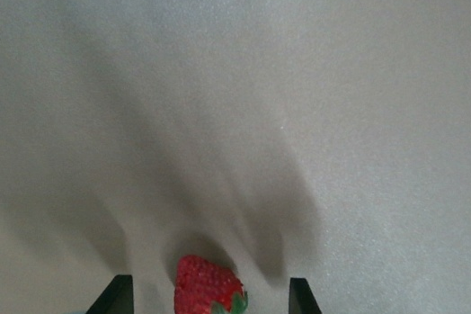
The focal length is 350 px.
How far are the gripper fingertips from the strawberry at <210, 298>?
About 0.9 in
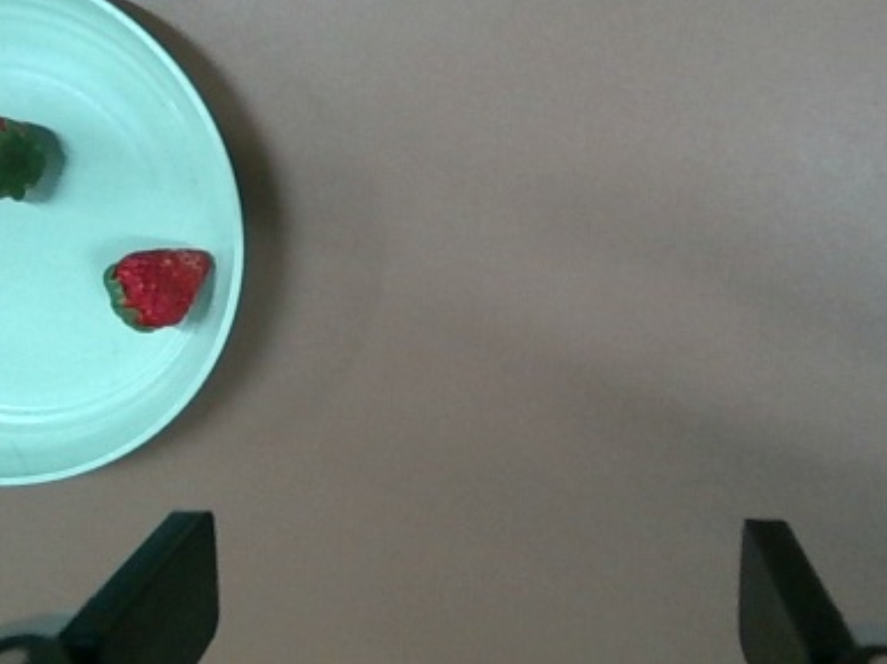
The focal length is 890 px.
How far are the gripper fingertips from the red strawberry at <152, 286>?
About 8.2 in
